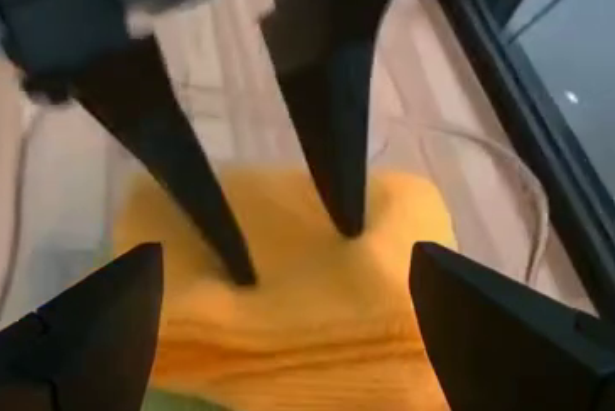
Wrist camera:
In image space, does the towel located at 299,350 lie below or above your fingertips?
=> Below.
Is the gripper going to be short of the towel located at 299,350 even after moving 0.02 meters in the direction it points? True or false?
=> True.
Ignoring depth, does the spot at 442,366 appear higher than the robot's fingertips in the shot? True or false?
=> False.
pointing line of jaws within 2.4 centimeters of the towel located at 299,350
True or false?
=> False.
